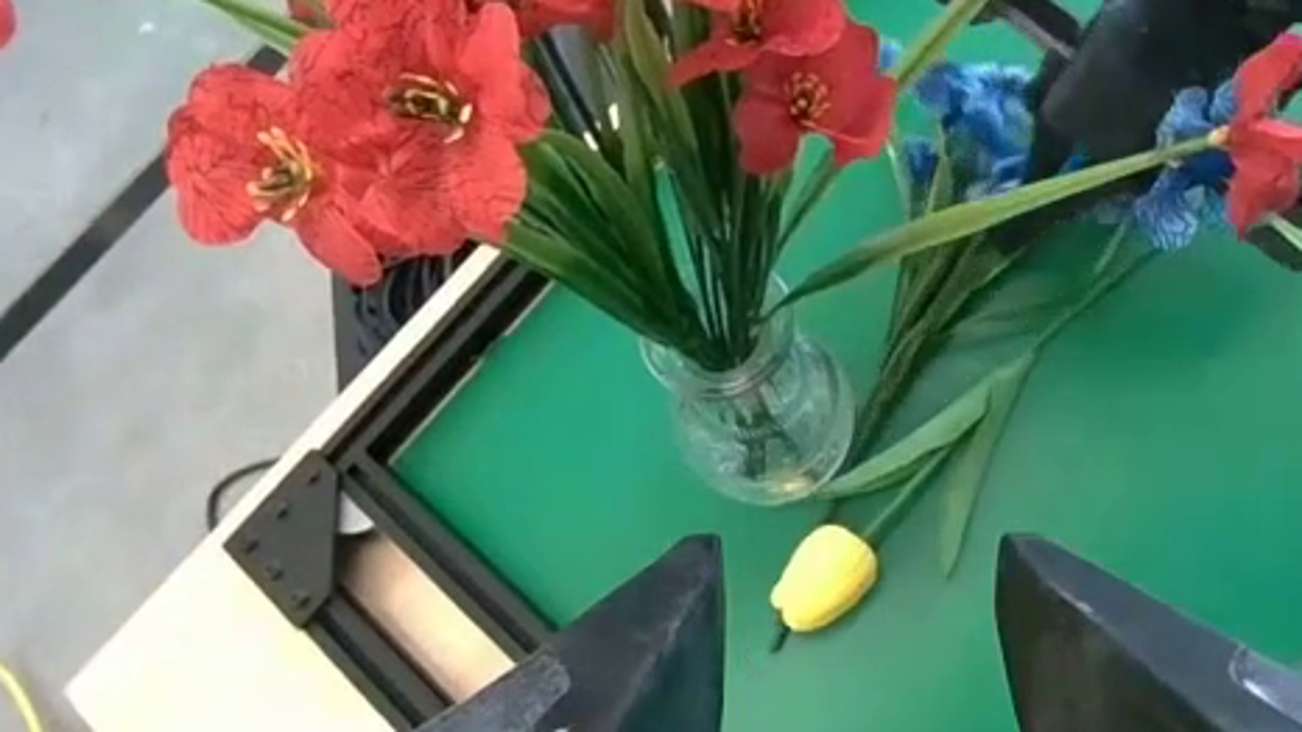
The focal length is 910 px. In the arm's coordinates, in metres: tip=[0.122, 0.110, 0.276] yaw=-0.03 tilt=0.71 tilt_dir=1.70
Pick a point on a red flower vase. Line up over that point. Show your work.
Red flower vase: at (755, 414)
Spot straight below the gripper: (898, 702)
Error right in the image ≈ -0.044 m
Error up in the image ≈ 0.092 m
Image right, in the arm's axes = (cos(yaw), sin(yaw)) = (cos(-0.03), sin(-0.03)) = (1.000, -0.030)
Image up, in the arm's axes = (-sin(yaw), cos(yaw)) = (0.030, 1.000)
Move = error right × image right + error up × image up = -0.044 × (1.000, -0.030) + 0.092 × (0.030, 1.000) = (-0.041, 0.093) m
Goal = tip + move = (0.122, 0.110) + (-0.041, 0.093) = (0.081, 0.203) m
Distance to move = √((-0.041)² + 0.093²) = 0.102 m
Already lined up (within 0.02 m)? 0.102 ≥ 0.02, so no
